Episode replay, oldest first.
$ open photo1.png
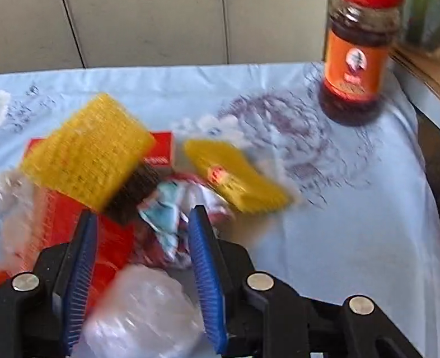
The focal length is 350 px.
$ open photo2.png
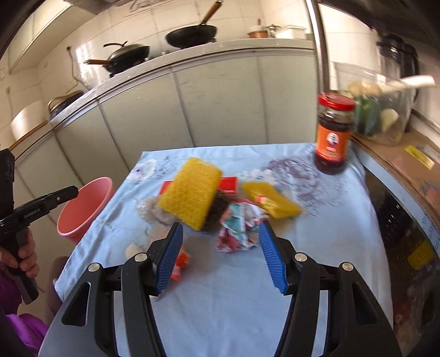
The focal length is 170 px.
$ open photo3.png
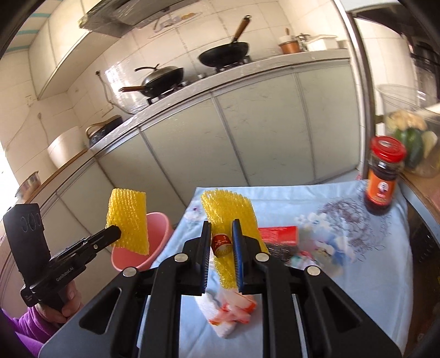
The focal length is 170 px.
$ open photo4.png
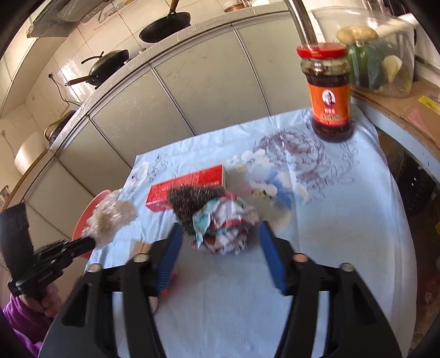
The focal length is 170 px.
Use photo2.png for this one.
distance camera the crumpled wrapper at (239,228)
about 18.4 cm

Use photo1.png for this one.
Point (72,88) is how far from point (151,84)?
about 9.9 cm

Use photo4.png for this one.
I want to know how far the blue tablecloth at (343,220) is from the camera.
about 13.8 cm

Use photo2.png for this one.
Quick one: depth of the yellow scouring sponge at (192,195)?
about 19.9 cm

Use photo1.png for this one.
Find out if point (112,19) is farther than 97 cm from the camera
no

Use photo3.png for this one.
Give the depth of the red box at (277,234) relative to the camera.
about 27.1 cm

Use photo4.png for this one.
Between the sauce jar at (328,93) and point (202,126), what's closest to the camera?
the sauce jar at (328,93)

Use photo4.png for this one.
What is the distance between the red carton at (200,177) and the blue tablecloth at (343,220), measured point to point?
about 19.2 cm

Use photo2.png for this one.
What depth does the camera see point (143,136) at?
about 76.4 cm

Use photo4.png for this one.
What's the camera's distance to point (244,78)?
about 67.6 cm

